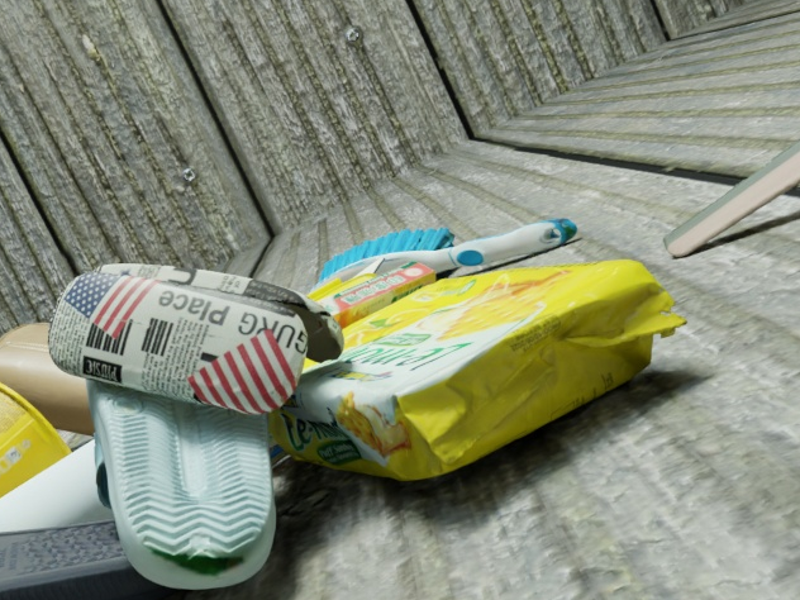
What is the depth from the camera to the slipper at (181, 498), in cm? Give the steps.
Edge pixels: (178, 400), (178, 589)
Physical size parallel to the image plane ≈ 10.5 cm
Size in the image = 589 - 400 = 189 px
Focal length ≈ 1160 px
Depth = focal length × physical size / size in the image = 1160 × 10.5 / 189 = 64.4 cm
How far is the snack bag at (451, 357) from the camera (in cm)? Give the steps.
Edge pixels: (290, 455), (652, 275)
Physical size parallel to the image plane ≈ 22.6 cm
Size in the image = √((652 - 290)² + (455 - 275)²) = 404 px
Depth = focal length × physical size / size in the image = 1160 × 22.6 / 404 = 64.9 cm
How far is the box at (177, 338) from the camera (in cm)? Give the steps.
Edge pixels: (57, 298), (338, 356)
Physical size parallel to the image plane ≈ 16.0 cm
Size in the image = √((338 - 57)² + (356 - 298)²) = 287 px
Depth = focal length × physical size / size in the image = 1160 × 16.0 / 287 = 64.7 cm
